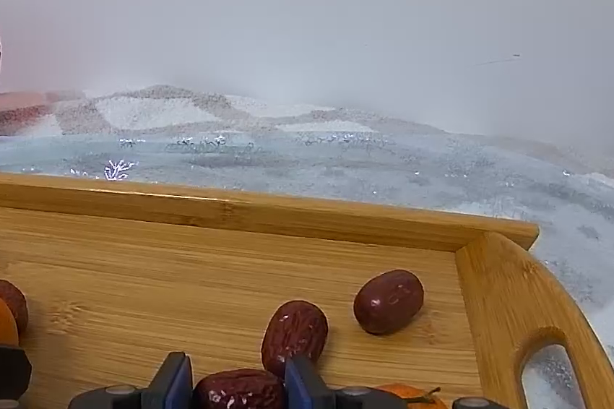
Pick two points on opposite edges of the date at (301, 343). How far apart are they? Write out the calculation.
Real size ≈ 2.1 cm
Edges: (268, 325), (320, 354)
Size in pixels = sqrt((320 - 268)^2 + (354 - 325)^2) = 60 px
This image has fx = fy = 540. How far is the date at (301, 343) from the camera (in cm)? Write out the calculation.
Depth = focal length * real size / size in pixels = 540 * 2.1 / 60 = 18.9 cm
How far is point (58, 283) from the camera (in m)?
0.232
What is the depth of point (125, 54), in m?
0.552
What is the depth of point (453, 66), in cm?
49.1
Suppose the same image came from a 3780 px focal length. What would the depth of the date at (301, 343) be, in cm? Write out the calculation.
Depth = focal length * real size / size in pixels = 3780 * 2.1 / 60 = 132.3 cm
